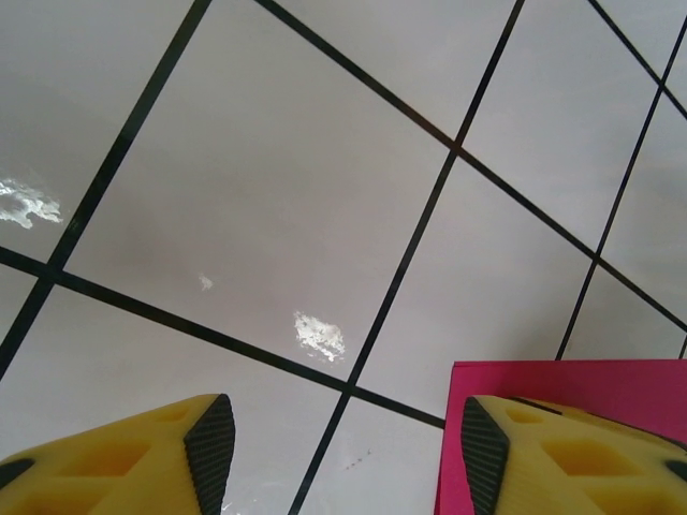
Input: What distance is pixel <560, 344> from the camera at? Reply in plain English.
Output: Around 20.0 cm.
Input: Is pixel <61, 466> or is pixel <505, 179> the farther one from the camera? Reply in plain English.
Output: That's pixel <505, 179>.
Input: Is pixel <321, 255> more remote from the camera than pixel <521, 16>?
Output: No
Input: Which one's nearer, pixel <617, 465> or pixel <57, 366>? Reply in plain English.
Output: Closer: pixel <617, 465>
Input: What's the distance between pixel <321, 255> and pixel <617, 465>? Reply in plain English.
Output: Just about 9.9 cm.
